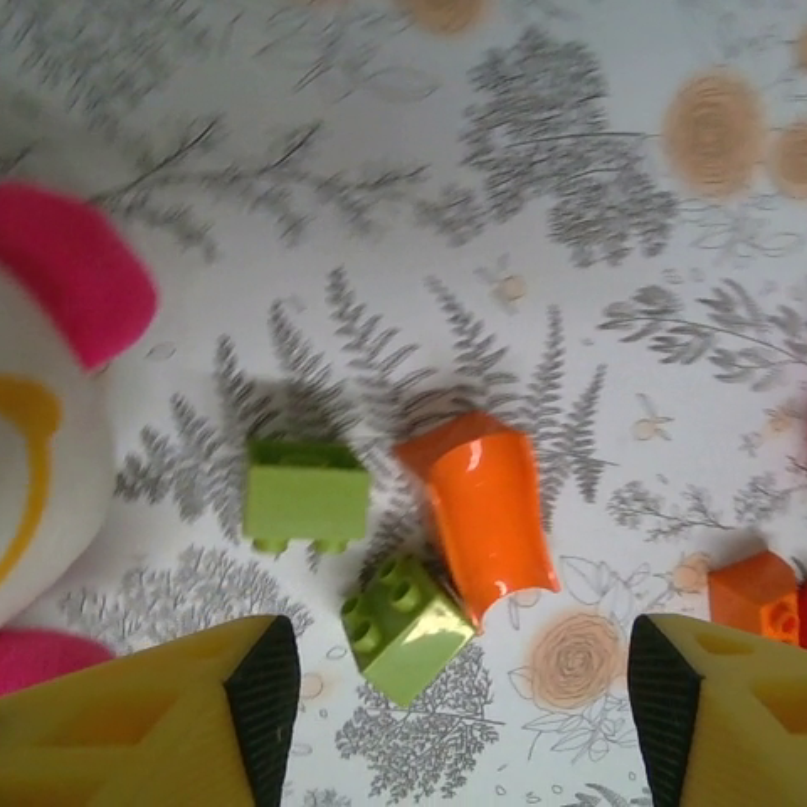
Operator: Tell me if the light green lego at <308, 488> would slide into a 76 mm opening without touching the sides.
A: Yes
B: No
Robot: A
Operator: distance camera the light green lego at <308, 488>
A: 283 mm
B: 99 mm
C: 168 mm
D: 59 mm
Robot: C
